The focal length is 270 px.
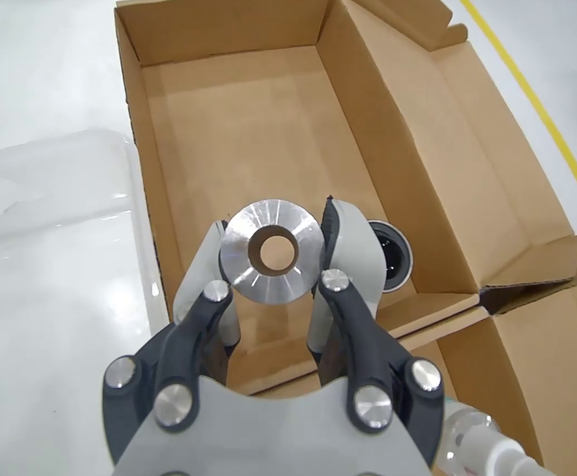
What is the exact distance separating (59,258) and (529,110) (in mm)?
1961

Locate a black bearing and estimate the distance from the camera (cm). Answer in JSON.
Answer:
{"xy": [398, 261], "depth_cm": 19.1}

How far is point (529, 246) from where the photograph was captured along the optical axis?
12.50 inches

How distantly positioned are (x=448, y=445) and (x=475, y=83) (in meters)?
0.437

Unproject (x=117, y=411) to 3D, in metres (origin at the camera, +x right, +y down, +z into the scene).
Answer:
(-0.041, 0.042, 0.064)

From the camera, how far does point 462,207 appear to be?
0.221 metres

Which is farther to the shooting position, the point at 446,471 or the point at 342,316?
the point at 446,471

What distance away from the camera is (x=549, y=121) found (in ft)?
4.373

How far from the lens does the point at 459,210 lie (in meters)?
0.217

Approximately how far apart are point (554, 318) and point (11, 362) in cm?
47.7

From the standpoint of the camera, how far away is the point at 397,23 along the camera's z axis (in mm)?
305

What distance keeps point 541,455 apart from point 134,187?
0.327m

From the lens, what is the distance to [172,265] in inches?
7.63

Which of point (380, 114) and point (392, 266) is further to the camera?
point (380, 114)

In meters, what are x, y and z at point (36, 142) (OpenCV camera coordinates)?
(-0.144, -0.054, 0.141)

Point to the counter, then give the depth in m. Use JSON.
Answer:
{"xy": [21, 49], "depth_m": 0.254}

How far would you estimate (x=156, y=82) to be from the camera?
26.6cm

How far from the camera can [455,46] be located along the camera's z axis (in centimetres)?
37.1

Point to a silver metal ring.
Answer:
(242, 266)

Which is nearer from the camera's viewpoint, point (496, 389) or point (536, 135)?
point (496, 389)
